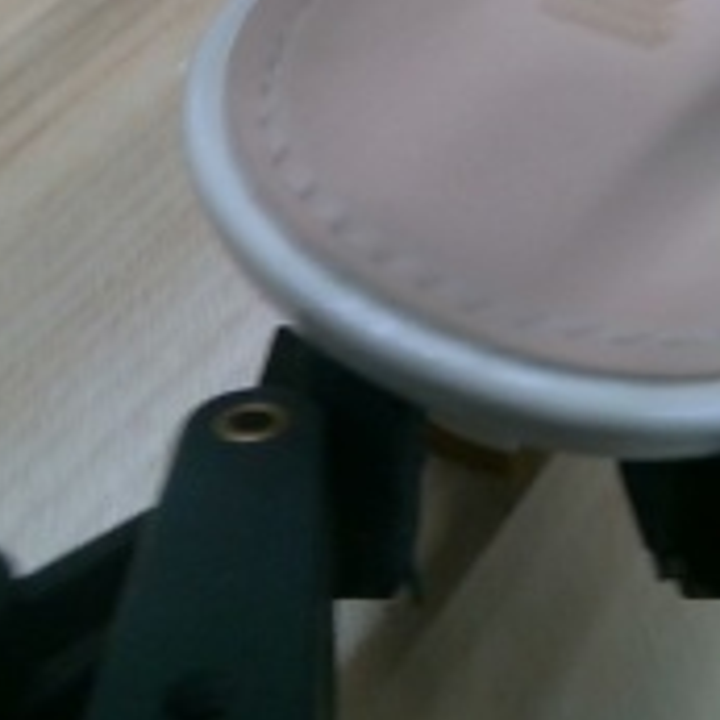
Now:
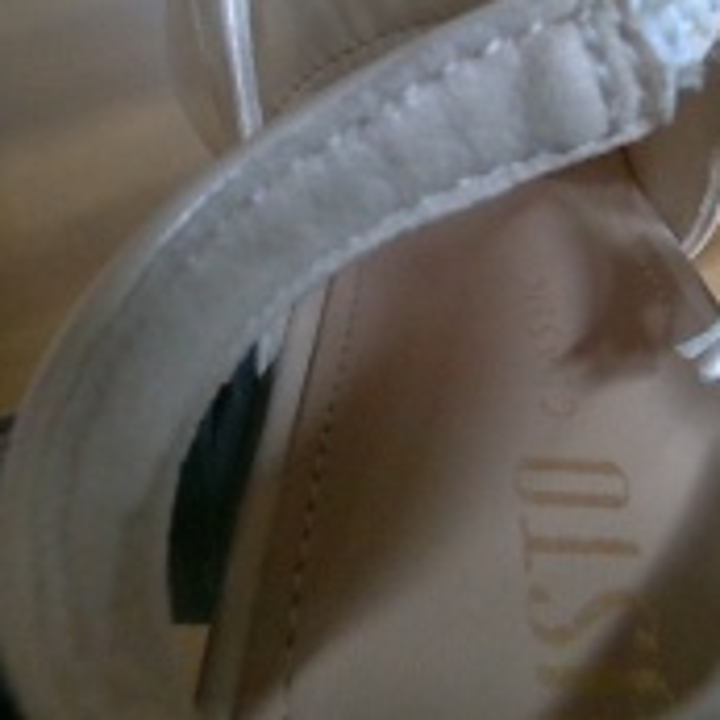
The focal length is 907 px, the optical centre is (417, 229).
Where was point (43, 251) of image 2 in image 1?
out of view
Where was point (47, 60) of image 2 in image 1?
out of view
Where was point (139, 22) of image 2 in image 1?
out of view
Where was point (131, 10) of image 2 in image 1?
out of view
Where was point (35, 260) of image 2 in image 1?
out of view
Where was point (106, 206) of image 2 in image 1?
out of view
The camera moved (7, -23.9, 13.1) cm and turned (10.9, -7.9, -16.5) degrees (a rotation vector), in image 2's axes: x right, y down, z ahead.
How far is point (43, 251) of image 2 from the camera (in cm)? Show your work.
Match in image 1: out of view, so can't triangulate
Depth by eye ~ 19.6 cm
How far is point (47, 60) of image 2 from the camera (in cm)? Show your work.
Match in image 1: out of view, so can't triangulate
Depth by eye ~ 23.1 cm
